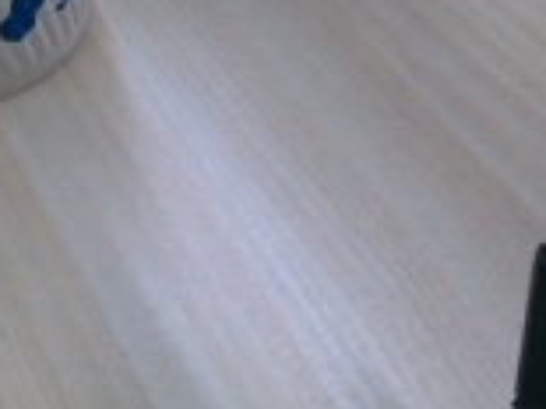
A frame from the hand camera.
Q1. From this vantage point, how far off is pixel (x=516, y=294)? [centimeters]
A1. 15

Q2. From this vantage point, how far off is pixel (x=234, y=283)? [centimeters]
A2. 15

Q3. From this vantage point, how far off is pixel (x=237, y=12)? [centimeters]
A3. 18

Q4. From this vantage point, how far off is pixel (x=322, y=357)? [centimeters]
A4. 14

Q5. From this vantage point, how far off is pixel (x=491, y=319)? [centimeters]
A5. 15

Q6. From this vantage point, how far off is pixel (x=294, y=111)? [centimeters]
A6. 17

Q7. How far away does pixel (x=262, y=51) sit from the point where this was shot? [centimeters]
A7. 17

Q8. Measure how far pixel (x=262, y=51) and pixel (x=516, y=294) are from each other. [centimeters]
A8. 7

